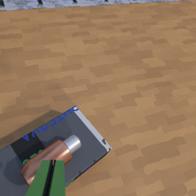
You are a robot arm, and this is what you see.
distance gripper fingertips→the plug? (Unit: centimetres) About 2.6 cm.
